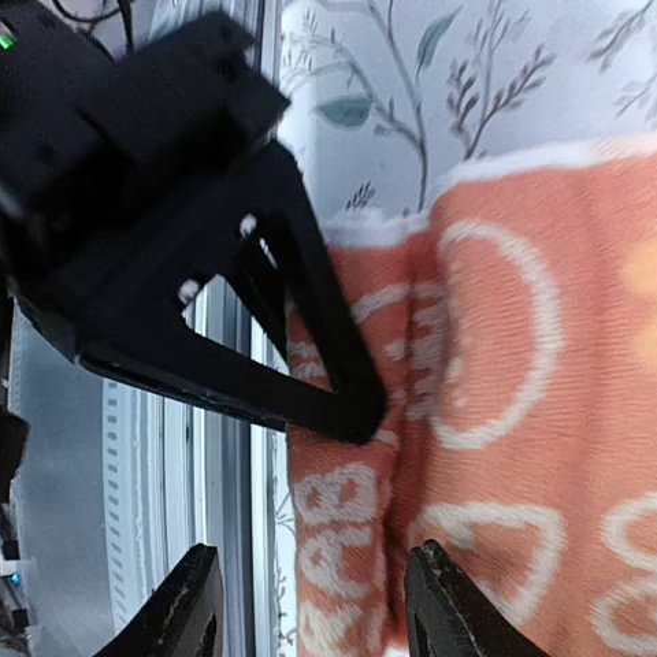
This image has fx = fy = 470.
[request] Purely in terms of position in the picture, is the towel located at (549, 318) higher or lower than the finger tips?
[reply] Higher
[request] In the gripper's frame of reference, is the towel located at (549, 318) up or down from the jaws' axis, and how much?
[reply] Up 4.8 cm
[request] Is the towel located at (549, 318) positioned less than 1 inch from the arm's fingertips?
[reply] No
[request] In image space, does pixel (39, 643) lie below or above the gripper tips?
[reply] Below
